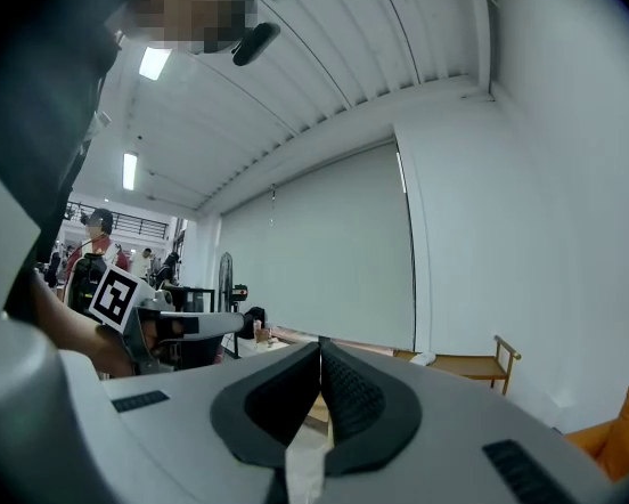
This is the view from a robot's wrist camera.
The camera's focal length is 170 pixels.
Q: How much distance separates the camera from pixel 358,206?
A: It's 1599 mm away.
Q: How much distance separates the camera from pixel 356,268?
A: It's 1518 mm away.
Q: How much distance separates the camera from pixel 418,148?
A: It's 1149 mm away.
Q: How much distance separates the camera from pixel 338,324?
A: It's 1526 mm away.
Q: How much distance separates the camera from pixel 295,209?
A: It's 2105 mm away.
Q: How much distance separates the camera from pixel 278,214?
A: It's 2294 mm away.
